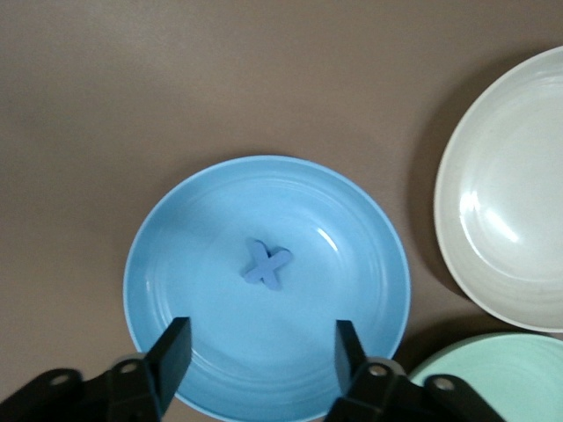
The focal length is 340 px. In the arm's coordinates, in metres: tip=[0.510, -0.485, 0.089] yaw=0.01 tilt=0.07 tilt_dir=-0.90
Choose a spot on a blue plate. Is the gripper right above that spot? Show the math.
Blue plate: at (266, 248)
Spot straight below the gripper: (265, 281)
Gap right in the image ≈ 0.002 m
Gap up in the image ≈ 0.025 m
Image right, in the arm's axes = (cos(yaw), sin(yaw)) = (cos(0.01), sin(0.01)) = (1.000, 0.010)
Image up, in the arm's axes = (-sin(yaw), cos(yaw)) = (-0.010, 1.000)
Move = gap right · image right + gap up · image up = 0.002 · (1.000, 0.010) + 0.025 · (-0.010, 1.000) = (0.002, 0.025) m
Goal = tip + move = (0.510, -0.485) + (0.002, 0.025) = (0.512, -0.460) m
Distance to move = √(0.002² + 0.025²) = 0.025 m
Lined up (within 0.02 m)? 0.025 ≥ 0.02, so no
